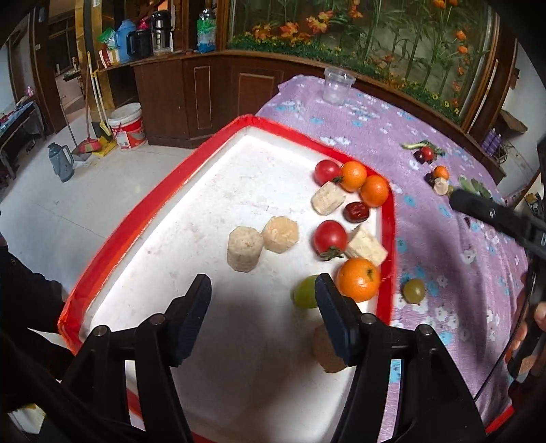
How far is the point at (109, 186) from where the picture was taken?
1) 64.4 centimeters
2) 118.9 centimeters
2
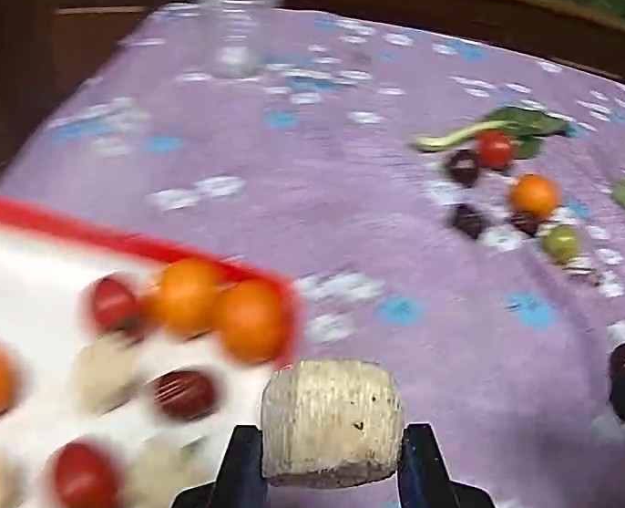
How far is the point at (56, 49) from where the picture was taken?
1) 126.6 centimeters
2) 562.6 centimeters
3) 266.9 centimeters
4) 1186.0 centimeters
1
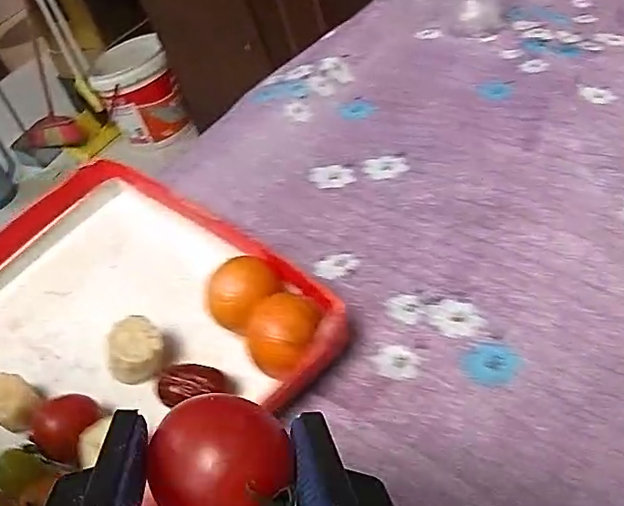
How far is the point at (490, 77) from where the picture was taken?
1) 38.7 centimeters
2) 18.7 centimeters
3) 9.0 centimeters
1
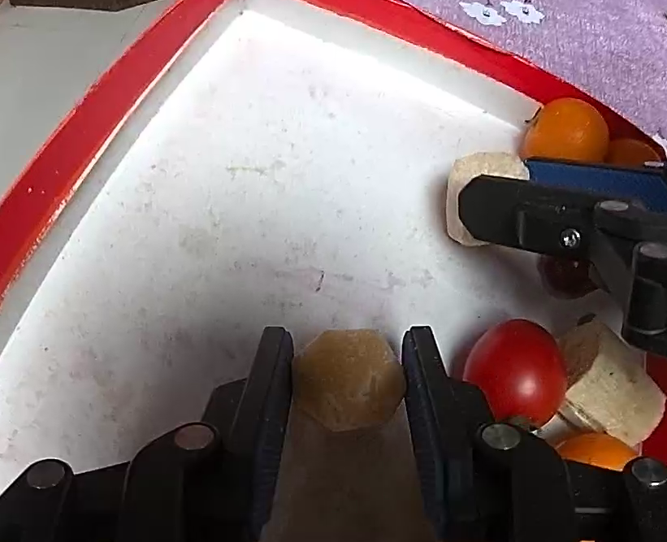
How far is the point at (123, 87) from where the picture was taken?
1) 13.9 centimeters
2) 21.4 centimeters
1
